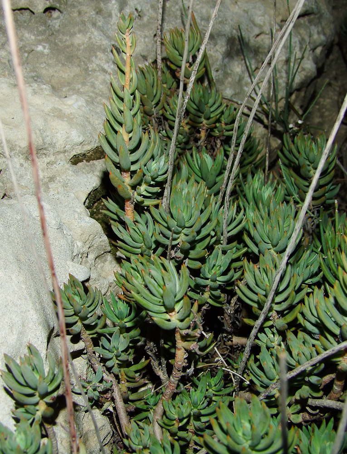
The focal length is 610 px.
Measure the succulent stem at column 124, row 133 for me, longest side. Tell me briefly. It's 0.09 m long.
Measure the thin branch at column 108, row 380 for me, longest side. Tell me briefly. It's 0.05 m long.
